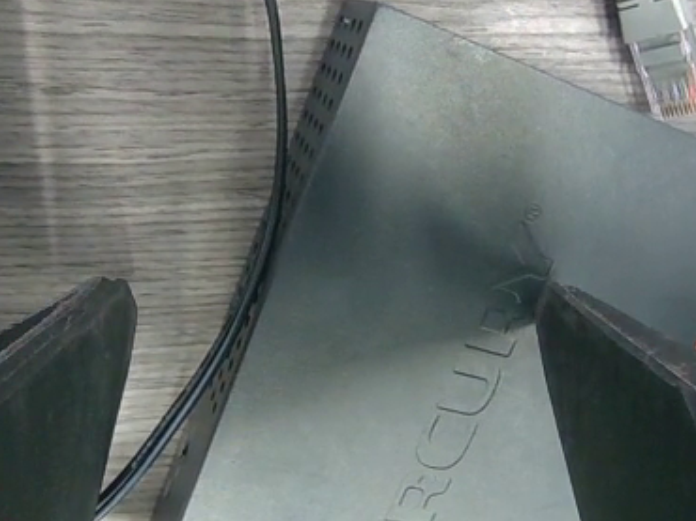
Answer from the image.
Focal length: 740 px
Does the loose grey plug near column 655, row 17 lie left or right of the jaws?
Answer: Easy: right.
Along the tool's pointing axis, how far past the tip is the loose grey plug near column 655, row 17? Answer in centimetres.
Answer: 4.8 cm ahead.
